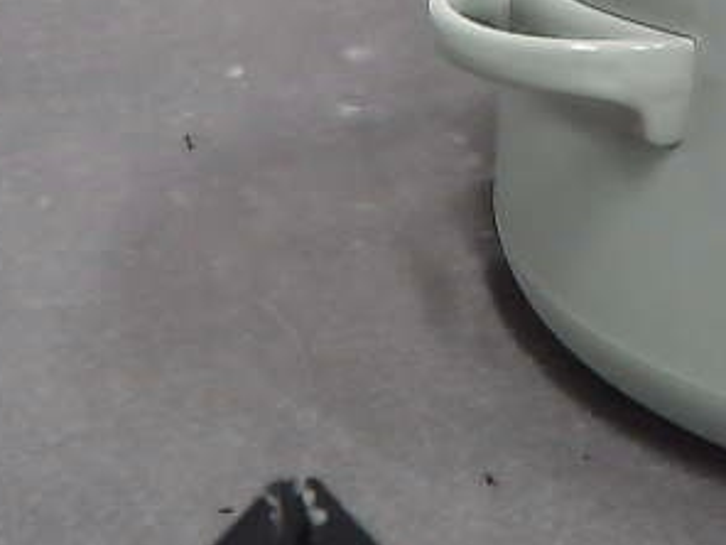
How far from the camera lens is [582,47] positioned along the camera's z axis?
0.24m

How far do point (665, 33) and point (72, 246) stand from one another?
0.27 metres

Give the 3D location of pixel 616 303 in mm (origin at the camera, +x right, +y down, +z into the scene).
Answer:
(65, 8, 293)

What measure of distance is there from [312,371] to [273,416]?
24mm

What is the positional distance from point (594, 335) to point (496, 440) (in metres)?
0.04

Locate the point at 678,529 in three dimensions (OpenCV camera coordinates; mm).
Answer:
(80, 66, 290)

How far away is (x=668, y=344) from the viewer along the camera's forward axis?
0.931 ft

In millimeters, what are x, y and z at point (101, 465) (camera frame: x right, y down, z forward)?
(-77, 57, 325)

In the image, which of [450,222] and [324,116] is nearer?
[450,222]

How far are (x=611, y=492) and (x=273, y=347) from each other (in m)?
0.12

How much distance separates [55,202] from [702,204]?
301 mm

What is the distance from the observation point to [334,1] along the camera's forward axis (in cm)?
66.4

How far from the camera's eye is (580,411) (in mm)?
331

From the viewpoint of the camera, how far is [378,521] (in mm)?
299

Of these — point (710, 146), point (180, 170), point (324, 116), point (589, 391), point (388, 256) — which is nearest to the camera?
point (710, 146)

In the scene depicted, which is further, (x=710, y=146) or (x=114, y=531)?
(x=114, y=531)

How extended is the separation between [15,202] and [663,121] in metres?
0.31

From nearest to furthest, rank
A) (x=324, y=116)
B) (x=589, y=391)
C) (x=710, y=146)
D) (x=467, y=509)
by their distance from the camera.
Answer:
(x=710, y=146), (x=467, y=509), (x=589, y=391), (x=324, y=116)

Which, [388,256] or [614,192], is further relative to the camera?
[388,256]

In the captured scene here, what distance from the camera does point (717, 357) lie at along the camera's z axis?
0.27 metres

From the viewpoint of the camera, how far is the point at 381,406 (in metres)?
0.34

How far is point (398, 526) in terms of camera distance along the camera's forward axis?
296mm

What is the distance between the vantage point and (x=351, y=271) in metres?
0.41
